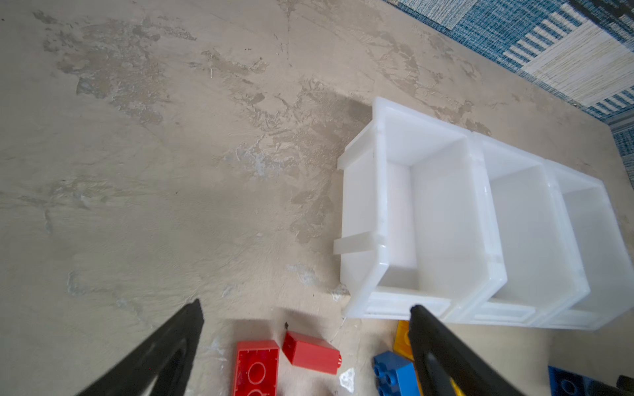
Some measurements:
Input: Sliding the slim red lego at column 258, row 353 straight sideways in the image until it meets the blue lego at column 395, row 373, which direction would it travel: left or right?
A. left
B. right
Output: B.
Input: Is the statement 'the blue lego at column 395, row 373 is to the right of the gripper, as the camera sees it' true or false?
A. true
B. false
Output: A.
